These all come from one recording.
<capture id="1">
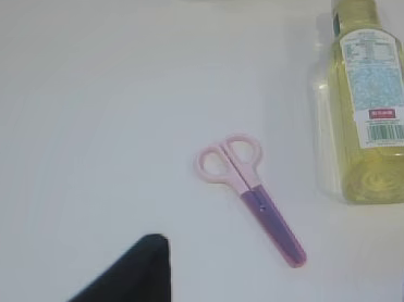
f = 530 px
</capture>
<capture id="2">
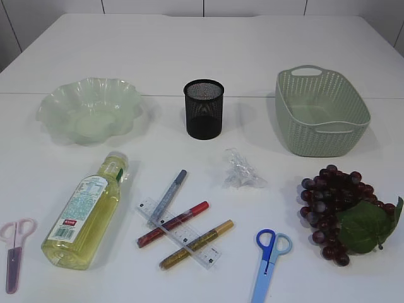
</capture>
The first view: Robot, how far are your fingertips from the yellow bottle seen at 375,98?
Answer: approx 278 mm
